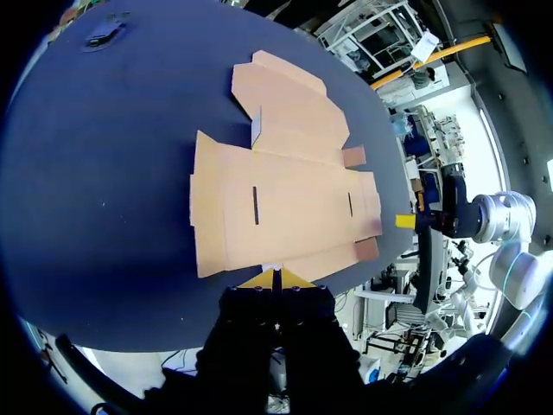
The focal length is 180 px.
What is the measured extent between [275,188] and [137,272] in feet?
0.610

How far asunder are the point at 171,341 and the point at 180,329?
20 millimetres

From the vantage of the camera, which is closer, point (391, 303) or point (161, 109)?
point (161, 109)

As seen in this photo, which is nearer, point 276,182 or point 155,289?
point 155,289

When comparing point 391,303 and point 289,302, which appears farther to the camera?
point 391,303

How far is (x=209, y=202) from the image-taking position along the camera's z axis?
164mm

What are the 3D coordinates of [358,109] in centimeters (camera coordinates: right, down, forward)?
(22.9, -26.7, 43.7)

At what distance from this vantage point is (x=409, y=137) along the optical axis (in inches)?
128.66

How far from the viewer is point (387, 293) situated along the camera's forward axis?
1.229m

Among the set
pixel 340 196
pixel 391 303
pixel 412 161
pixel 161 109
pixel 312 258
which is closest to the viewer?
pixel 161 109

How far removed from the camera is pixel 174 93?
16.9cm

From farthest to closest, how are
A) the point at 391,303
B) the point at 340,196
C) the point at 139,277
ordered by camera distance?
the point at 391,303 → the point at 340,196 → the point at 139,277

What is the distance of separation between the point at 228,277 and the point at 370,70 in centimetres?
389.5

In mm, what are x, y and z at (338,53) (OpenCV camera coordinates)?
(956, -2376, 2049)

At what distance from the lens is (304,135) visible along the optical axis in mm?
277

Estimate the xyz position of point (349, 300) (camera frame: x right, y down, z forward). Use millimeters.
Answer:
(670, 914, 1440)

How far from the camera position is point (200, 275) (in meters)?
0.138

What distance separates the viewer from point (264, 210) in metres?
0.215

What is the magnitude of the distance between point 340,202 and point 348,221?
3.9 cm

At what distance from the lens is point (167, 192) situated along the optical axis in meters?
0.157

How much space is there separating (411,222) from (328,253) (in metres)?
0.156

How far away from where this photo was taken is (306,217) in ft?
0.818

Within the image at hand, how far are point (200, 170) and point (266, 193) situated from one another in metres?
0.090
